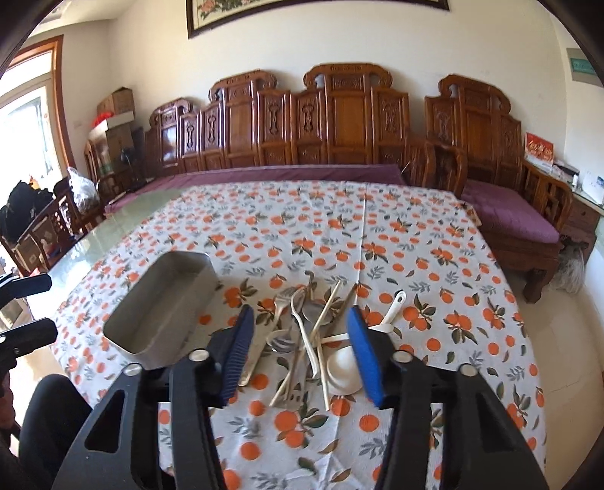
Between the utensils @ (x=305, y=339) and point (x=109, y=307), which is further from where the shot was taken?

point (x=109, y=307)

What distance is point (x=361, y=351) from the camera at?

about 94 mm

How much farther than point (x=313, y=311) is point (x=431, y=117) from the camera?

about 686 mm

distance from camera to point (x=382, y=434)?

about 175 mm

Let me know the depth of point (x=270, y=357).

about 268 mm

